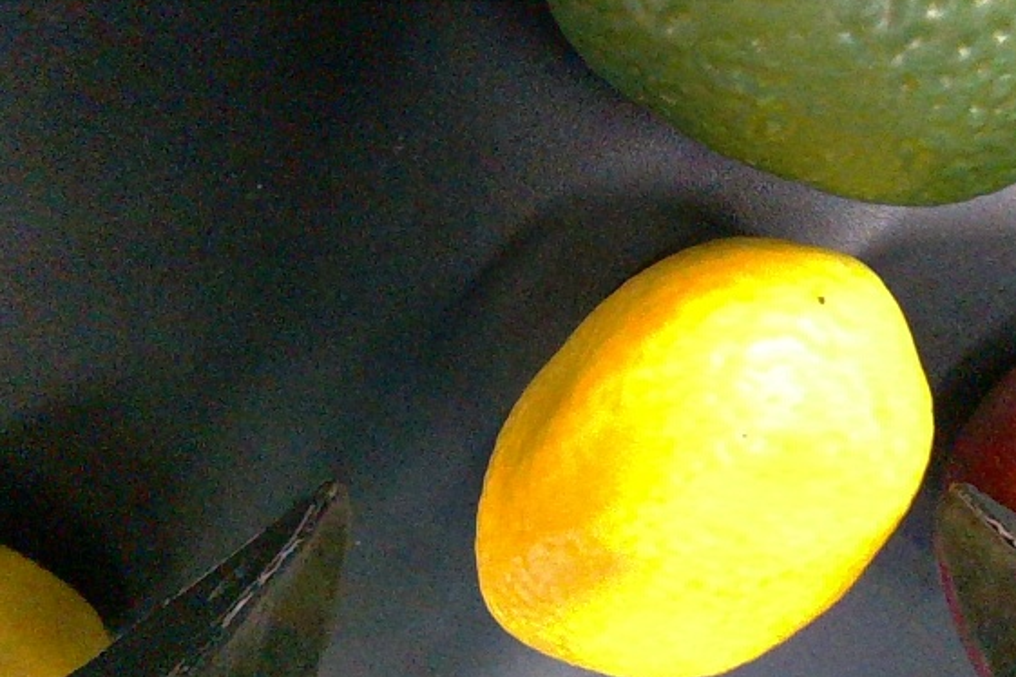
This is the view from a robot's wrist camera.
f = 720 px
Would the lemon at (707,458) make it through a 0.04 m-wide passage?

Nope

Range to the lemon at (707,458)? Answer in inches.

Approximately 4 in.

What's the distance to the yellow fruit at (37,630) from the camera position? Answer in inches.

Close to 5 in.

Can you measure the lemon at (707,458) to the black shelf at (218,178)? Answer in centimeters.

I get 11 cm.

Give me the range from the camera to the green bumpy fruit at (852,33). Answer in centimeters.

It's about 7 cm away.

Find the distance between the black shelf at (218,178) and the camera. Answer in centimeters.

It's about 14 cm away.

